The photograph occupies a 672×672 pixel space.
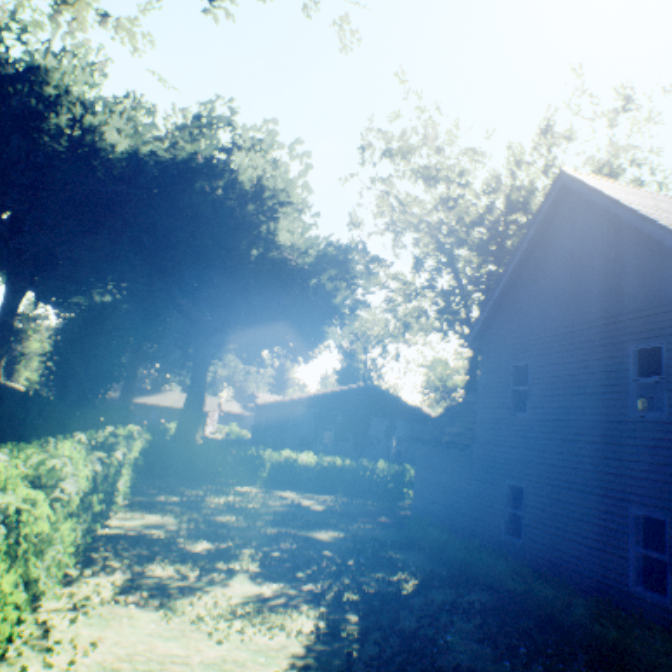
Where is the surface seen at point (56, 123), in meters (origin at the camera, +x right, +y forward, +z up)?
(-19.44, 37.51, 14.83)

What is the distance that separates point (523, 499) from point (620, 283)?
261 inches

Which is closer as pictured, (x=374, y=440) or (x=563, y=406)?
(x=563, y=406)

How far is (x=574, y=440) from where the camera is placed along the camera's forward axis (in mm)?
14256

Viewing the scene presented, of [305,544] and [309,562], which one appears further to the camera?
[305,544]

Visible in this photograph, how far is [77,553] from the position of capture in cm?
1159

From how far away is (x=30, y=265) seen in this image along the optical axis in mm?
47593

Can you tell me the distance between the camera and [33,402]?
27.4m

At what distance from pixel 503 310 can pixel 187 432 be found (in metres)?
31.9

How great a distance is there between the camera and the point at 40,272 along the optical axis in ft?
144

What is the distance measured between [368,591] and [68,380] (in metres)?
22.4

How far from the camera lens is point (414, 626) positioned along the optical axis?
36.1 ft

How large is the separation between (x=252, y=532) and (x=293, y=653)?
904cm

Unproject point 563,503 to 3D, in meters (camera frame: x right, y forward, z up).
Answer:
(5.73, 14.35, -4.13)

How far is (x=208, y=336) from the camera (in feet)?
147

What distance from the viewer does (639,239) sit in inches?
506

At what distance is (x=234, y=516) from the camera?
65.6ft

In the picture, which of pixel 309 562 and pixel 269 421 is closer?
pixel 309 562

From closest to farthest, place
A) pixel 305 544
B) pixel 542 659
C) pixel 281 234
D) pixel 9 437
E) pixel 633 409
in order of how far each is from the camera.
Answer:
pixel 542 659 < pixel 633 409 < pixel 305 544 < pixel 9 437 < pixel 281 234

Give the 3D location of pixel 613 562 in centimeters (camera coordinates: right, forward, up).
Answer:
(604, 1250, -484)

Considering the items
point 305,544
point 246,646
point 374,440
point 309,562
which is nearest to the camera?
point 246,646

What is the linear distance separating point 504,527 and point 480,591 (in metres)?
2.96

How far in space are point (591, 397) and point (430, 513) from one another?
9.81m
